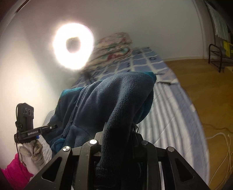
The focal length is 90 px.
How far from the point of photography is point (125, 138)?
72 millimetres

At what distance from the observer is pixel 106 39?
0.78 m

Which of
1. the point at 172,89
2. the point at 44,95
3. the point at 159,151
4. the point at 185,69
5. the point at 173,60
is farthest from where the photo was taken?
the point at 173,60

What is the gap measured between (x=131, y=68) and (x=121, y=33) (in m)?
0.54

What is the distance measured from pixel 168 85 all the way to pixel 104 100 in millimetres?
339

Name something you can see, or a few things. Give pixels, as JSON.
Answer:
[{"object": "ring light", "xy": [73, 45]}]

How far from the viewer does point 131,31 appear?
1.07m

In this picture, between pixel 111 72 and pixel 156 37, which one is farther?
pixel 156 37

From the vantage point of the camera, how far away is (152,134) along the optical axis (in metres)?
0.22

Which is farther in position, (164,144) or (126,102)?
(164,144)

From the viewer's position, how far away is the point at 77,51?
0.52m

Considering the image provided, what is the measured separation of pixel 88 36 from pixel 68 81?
0.69m

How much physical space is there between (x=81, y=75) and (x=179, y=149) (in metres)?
1.20

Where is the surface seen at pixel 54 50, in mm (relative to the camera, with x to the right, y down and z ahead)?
(-435, -360, 451)

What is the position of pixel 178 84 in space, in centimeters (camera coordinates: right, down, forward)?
(29.8, -7.6, 34.7)

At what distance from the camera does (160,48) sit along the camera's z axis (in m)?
1.17

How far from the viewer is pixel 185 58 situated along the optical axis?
114.5 centimetres

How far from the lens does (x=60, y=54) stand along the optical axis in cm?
49.4
